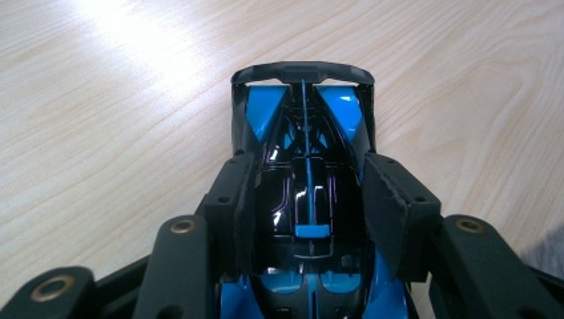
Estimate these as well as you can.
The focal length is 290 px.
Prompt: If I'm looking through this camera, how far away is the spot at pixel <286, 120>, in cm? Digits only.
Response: 11.2

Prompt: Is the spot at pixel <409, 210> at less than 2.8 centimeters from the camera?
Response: nope

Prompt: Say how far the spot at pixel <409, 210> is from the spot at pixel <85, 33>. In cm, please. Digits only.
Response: 25.3

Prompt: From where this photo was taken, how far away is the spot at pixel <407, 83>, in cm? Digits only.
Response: 18.7

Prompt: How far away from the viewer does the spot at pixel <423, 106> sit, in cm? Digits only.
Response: 17.5

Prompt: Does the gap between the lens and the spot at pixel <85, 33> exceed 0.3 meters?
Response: nope

